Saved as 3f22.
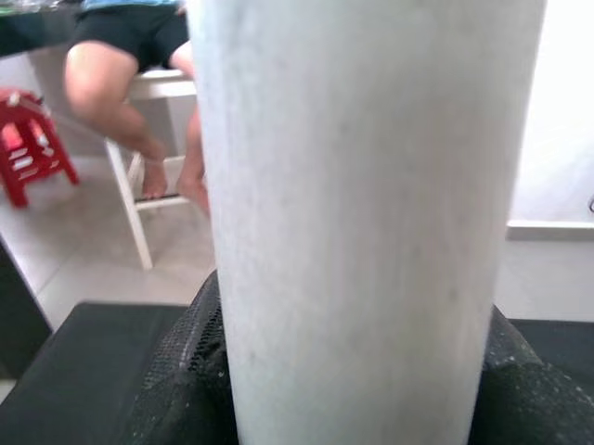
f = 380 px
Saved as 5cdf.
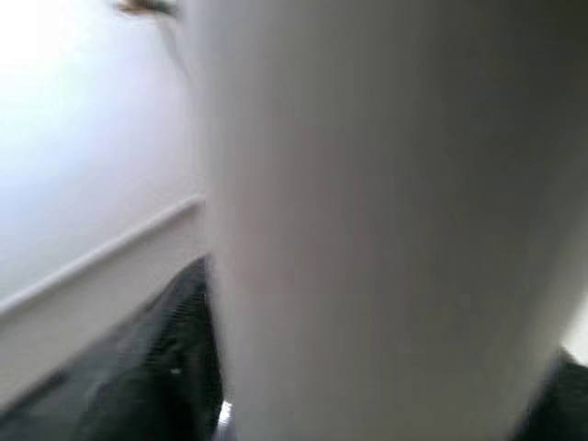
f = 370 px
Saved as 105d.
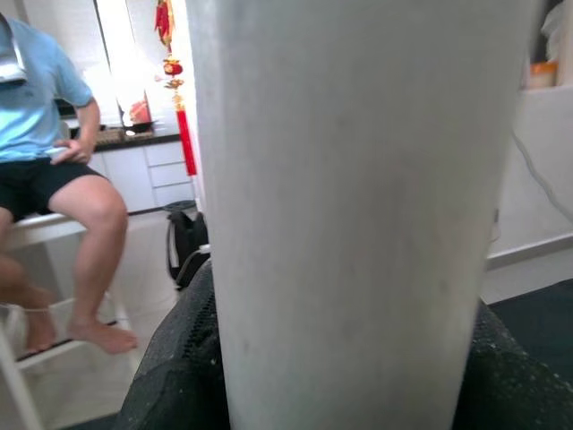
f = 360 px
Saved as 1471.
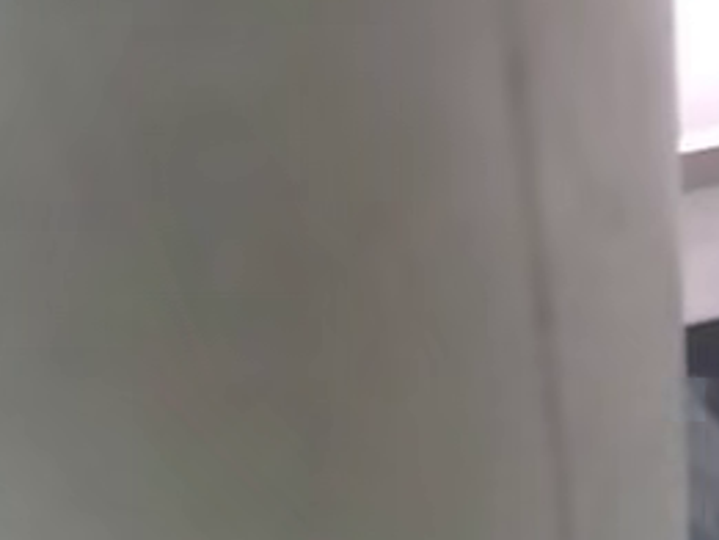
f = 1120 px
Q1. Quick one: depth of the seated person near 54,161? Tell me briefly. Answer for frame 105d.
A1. The depth is 1060 millimeters.

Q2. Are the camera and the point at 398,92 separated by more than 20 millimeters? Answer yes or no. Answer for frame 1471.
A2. yes

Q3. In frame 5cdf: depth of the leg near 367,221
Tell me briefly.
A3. 105 millimeters from the camera.

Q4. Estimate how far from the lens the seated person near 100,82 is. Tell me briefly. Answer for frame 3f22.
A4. It's 886 millimeters away.

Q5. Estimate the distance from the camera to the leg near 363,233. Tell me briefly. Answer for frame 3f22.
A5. The camera is 49 millimeters from the leg near 363,233.

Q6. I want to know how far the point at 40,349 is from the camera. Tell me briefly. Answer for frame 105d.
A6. That's 1068 millimeters.

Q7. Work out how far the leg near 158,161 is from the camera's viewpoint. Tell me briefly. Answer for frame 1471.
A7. I'd estimate 51 millimeters.

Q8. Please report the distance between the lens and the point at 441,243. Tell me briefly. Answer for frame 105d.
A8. Roughly 52 millimeters from the viewpoint.

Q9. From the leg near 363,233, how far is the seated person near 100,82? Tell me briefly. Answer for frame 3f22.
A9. Around 1015 millimeters.

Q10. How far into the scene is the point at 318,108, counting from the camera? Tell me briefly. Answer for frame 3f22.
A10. 44 millimeters or so.

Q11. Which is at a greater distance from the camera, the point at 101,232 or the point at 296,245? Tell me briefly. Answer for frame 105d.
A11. The point at 101,232 is farther.

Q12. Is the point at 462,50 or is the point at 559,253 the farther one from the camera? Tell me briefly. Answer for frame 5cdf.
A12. The point at 559,253 sits farther back.

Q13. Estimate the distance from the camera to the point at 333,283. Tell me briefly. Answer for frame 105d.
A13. 53 millimeters from the camera.

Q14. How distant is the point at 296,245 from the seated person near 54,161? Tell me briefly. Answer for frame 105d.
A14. It's about 1225 millimeters.

